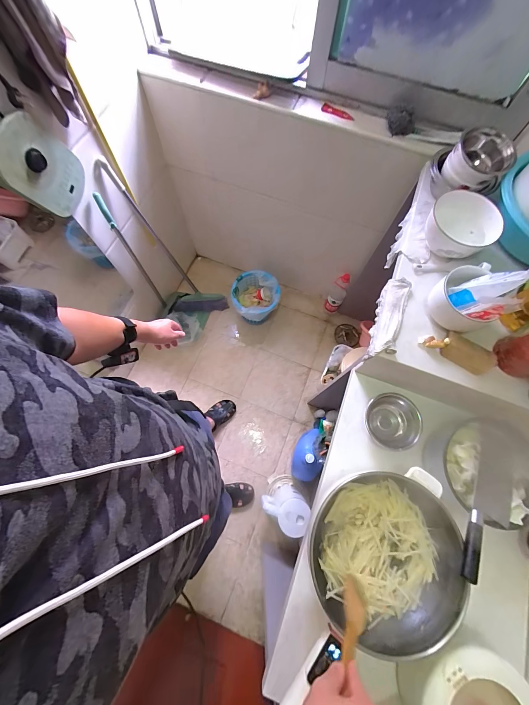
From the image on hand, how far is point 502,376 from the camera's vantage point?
1.894 ft

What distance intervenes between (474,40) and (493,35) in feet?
0.106

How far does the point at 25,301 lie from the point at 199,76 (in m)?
0.777

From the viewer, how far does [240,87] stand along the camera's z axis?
2.509 ft

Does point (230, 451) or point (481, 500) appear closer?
point (481, 500)

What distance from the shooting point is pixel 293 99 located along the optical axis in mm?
810

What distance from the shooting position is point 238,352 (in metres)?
1.513

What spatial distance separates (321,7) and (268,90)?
0.191 m

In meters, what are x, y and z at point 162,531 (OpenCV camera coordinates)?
(-0.108, 0.191, 0.289)

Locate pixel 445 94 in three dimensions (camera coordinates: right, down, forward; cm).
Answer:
(47.2, -67.1, 71.3)

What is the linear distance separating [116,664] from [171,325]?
1.925 feet

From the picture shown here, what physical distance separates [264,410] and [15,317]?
1.216 meters

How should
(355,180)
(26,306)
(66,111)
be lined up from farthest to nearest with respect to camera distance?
(355,180)
(66,111)
(26,306)

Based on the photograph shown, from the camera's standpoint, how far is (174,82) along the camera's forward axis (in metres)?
0.773

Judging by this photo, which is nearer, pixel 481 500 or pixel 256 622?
pixel 481 500

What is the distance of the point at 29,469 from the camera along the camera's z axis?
199 millimetres

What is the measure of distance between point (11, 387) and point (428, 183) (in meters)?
0.936

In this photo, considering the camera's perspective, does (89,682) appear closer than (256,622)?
Yes

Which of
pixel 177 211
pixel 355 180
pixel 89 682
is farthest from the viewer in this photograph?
pixel 177 211

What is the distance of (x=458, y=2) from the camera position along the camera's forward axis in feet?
1.852

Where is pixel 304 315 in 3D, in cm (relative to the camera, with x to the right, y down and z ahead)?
(23.0, -21.3, 158.4)

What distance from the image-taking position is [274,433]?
140.1 centimetres

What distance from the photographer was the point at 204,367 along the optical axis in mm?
1431
